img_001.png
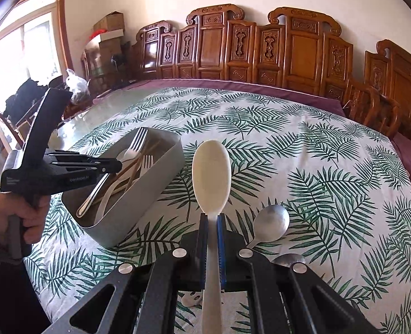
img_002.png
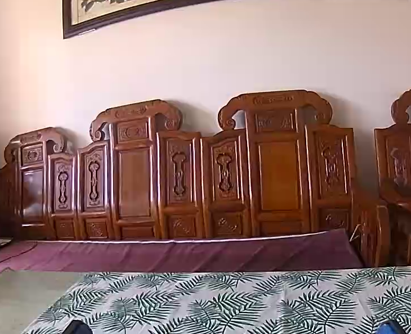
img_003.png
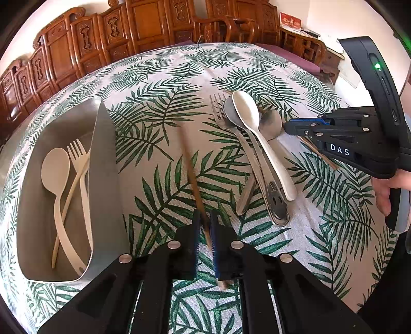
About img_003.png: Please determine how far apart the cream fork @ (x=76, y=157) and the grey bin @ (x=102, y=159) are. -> ~2.9 inches
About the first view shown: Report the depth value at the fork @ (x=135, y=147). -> ~11.8 inches
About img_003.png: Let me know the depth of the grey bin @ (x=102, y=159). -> ~4.6 inches
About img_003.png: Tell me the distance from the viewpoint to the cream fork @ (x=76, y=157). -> ~5.8 inches
